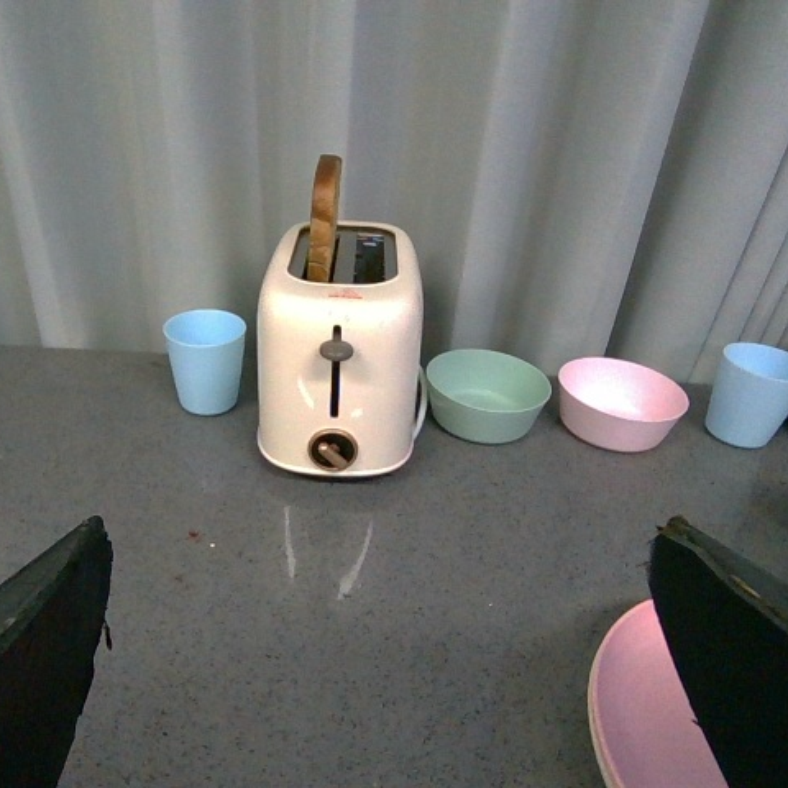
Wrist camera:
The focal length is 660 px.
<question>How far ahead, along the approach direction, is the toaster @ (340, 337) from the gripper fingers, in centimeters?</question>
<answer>35.8 centimetres</answer>
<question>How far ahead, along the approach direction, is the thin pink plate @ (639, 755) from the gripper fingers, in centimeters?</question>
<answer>13.2 centimetres</answer>
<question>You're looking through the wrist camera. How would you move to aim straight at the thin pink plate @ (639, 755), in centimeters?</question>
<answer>16.5 centimetres to the right and 27.3 centimetres down</answer>
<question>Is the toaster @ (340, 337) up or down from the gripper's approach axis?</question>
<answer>down</answer>
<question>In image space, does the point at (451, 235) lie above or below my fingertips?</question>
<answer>above</answer>
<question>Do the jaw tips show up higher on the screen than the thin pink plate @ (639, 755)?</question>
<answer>yes</answer>
